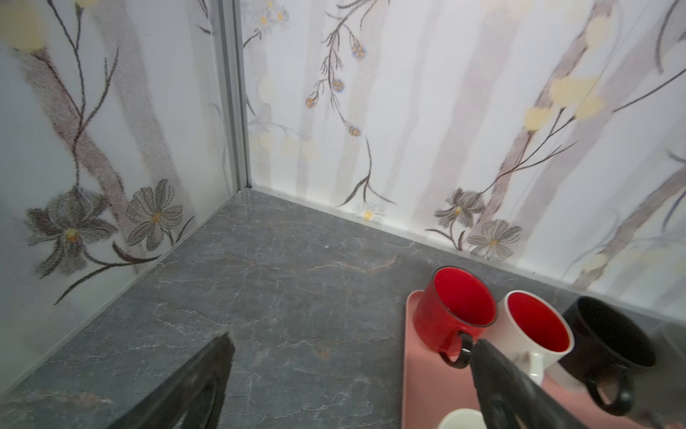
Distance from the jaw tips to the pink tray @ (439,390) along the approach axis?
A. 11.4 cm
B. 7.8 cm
A

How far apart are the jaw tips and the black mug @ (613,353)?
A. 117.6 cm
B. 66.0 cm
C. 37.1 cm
C

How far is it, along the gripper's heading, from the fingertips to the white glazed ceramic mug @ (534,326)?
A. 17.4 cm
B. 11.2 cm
A

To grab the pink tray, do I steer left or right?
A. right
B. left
A

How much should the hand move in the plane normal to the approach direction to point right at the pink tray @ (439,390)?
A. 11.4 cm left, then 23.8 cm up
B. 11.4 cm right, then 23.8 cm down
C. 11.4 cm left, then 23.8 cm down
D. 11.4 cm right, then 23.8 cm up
B

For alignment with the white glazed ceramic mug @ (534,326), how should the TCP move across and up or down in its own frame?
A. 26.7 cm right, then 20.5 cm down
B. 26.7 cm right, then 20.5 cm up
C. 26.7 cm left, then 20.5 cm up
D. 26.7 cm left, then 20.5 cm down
A

